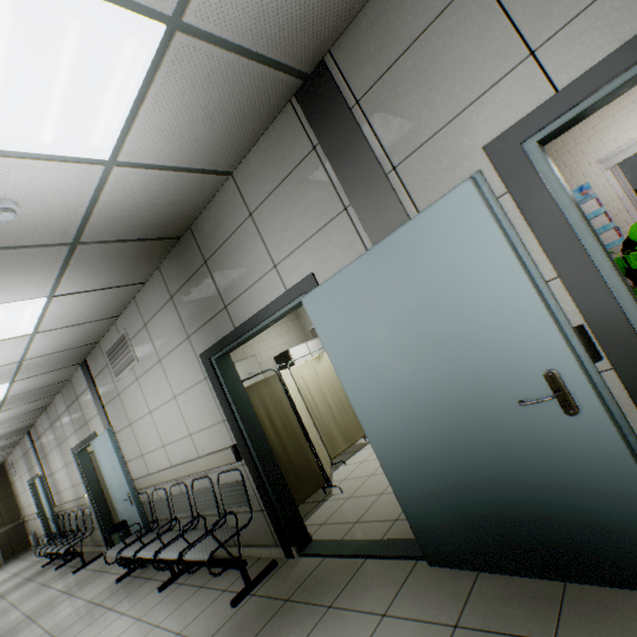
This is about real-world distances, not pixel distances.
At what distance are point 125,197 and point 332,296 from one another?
5.63 ft

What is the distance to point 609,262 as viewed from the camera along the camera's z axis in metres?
1.73

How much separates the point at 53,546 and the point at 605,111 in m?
13.0

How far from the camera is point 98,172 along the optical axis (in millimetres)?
2393

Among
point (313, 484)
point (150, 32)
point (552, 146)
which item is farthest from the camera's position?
point (552, 146)

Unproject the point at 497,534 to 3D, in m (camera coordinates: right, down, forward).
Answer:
(1.01, 1.22, 2.20)

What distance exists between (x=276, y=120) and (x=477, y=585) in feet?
10.8

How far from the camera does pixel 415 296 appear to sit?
7.09 feet

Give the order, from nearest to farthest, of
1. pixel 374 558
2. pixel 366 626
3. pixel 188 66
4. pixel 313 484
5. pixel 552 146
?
1. pixel 188 66
2. pixel 366 626
3. pixel 374 558
4. pixel 313 484
5. pixel 552 146

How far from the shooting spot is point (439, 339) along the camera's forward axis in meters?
2.13

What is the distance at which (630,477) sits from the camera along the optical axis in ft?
5.52

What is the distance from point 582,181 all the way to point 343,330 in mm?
5323

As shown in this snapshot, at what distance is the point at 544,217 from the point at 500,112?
0.56 metres

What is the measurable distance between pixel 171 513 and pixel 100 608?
51.3 inches

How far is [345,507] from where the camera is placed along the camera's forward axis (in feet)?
14.1

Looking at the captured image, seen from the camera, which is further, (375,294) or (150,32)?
(375,294)

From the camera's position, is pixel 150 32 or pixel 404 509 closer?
pixel 150 32

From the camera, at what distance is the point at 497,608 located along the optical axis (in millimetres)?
2082

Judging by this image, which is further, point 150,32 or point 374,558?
point 374,558

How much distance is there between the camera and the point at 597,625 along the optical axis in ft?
5.74

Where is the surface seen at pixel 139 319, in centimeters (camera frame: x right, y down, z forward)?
(-227, 0, 474)

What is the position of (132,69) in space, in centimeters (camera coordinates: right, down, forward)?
(-94, -126, 184)

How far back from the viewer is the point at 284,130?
269cm
